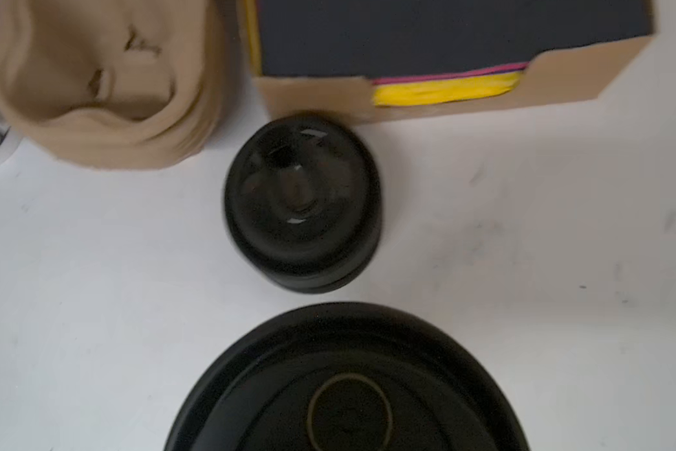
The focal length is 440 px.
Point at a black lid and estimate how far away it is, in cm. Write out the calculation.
Position in the image: (305, 181)
Opposite edges: (253, 263), (361, 142)
Apparent size = √((361 − 253)² + (263 − 142)²) = 162 px
True size ≈ 8.4 cm
Distance from the camera = focal length × true size / apparent size = 440 × 8.4 / 162 = 22.8 cm
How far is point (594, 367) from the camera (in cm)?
26.0
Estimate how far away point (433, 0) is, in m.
0.23
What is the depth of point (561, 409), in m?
0.26
